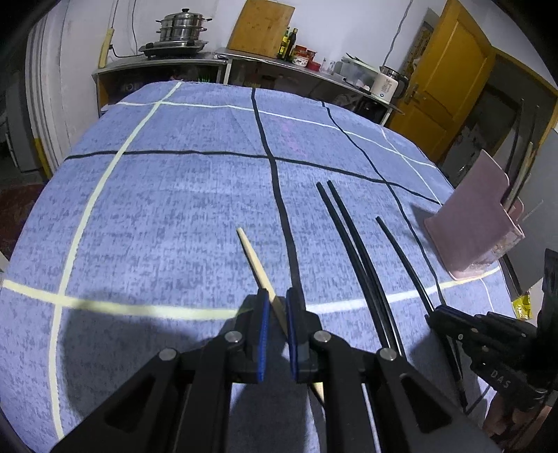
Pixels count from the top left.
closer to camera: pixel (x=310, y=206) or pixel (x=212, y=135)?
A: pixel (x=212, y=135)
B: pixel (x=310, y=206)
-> B
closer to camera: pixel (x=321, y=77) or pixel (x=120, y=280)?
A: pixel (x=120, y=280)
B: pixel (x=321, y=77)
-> A
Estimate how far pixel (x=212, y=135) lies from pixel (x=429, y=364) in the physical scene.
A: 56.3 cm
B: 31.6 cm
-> B
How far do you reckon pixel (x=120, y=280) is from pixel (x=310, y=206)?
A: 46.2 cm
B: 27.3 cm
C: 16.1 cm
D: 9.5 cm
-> C
